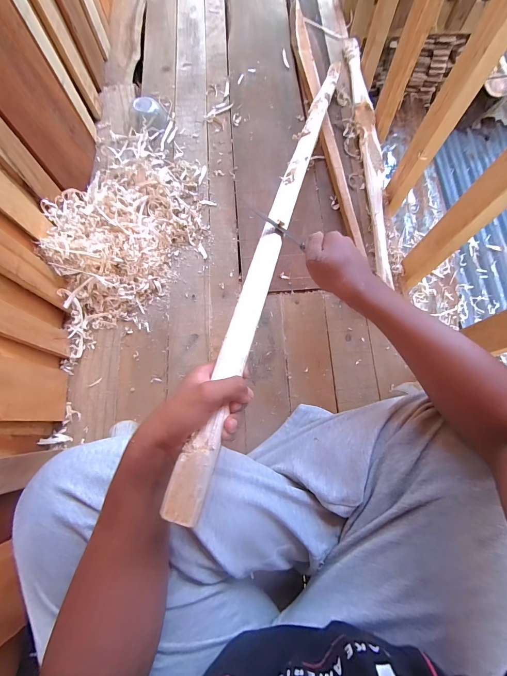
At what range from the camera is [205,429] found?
0.893ft

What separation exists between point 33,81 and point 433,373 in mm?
817

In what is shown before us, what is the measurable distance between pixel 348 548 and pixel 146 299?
541mm

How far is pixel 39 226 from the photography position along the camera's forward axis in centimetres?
51.2

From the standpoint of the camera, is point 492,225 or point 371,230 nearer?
point 371,230

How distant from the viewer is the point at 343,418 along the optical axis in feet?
1.46

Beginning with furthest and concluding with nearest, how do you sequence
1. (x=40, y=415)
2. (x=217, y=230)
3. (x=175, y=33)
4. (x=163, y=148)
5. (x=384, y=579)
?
(x=175, y=33)
(x=163, y=148)
(x=217, y=230)
(x=40, y=415)
(x=384, y=579)

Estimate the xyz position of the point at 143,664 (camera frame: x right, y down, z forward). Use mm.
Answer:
(-100, 298, 264)

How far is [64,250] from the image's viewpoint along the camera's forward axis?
20.46 inches

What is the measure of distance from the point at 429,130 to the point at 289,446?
0.61m

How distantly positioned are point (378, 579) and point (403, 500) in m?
0.09

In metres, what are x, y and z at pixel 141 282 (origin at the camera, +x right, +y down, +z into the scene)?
(-0.228, -0.113, 0.586)

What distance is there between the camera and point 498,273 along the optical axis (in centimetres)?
118.1

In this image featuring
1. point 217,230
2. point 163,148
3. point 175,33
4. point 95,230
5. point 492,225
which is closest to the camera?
point 95,230

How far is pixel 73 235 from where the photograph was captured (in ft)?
1.76

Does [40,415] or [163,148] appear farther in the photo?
[163,148]

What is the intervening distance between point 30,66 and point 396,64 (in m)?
0.71

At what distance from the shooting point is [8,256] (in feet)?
1.43

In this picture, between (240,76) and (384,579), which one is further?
(240,76)

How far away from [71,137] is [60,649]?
825 mm

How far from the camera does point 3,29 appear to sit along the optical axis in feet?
1.53

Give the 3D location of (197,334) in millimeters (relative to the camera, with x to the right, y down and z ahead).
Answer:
(-112, -8, 583)

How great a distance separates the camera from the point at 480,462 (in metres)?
0.33
